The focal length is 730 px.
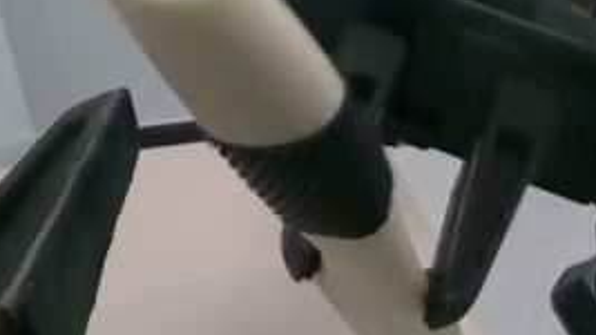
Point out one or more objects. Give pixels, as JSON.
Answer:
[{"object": "knife", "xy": [280, 112]}]

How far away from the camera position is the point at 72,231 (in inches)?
4.02

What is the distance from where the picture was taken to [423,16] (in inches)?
8.68

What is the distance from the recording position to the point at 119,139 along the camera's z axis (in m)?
0.122

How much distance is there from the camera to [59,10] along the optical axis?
1.789m

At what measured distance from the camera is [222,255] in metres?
0.698

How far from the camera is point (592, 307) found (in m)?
0.559
